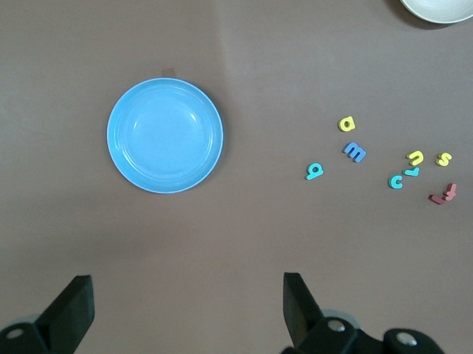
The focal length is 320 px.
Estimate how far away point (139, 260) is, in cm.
59.6
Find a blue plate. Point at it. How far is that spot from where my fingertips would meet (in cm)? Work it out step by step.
Where the fingertips would meet: at (189, 280), depth ~ 16.4 cm
Blue plate: at (166, 136), depth ~ 57.0 cm
Ahead = object depth - fingertip depth = 57.0 - 16.4 = 40.6 cm
Right of the fingertips ~ -6.7 cm
Down from the fingertips ~ -10.2 cm
Distance = sqrt(ahead**2 + right**2 + down**2) = sqrt(40.6**2 + (-6.7)**2 + (-10.2)**2) = 42.4 cm
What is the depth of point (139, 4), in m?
0.55
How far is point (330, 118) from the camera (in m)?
0.58
